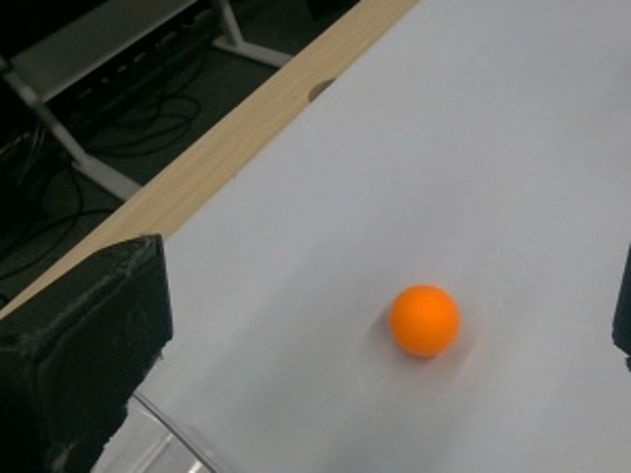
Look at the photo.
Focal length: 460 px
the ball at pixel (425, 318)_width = 4.1 cm.
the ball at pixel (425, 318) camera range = 25.2 cm.
